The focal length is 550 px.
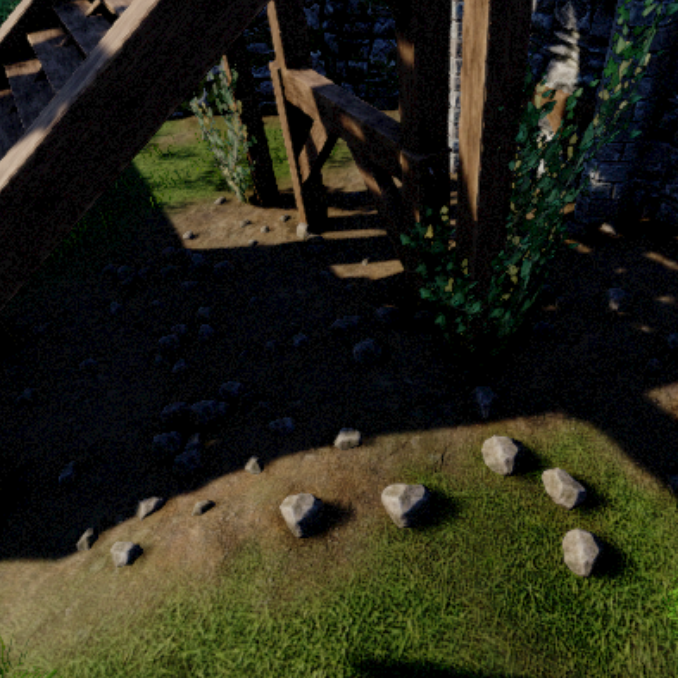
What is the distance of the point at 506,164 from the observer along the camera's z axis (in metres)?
4.02

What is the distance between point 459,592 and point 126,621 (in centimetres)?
221

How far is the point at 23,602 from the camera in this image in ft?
12.8

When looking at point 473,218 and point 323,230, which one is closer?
point 473,218

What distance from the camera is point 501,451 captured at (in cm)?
439

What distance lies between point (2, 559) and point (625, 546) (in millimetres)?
4818

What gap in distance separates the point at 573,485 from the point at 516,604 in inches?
40.3

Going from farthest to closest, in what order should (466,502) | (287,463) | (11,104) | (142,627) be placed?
(11,104) > (287,463) > (466,502) > (142,627)

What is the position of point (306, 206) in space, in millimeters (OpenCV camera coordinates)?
(-506, -2069, 8747)

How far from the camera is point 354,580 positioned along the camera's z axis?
12.1 feet

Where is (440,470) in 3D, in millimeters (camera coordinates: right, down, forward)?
(822, 1062, 4393)

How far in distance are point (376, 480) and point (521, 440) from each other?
4.34 ft

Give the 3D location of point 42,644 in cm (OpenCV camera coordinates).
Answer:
(-193, 199, 358)

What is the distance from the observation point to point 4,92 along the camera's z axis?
18.9 ft

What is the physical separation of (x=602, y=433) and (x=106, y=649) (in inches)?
160

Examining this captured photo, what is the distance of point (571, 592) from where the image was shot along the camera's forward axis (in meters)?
3.75

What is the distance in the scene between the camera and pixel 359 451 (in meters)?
4.52

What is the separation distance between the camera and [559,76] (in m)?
7.39

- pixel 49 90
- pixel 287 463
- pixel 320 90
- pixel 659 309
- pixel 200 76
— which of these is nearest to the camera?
pixel 200 76

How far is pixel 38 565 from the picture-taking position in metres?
4.24

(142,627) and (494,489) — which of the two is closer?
(142,627)

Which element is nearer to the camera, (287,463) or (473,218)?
(473,218)

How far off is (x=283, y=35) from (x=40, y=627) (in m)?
6.68
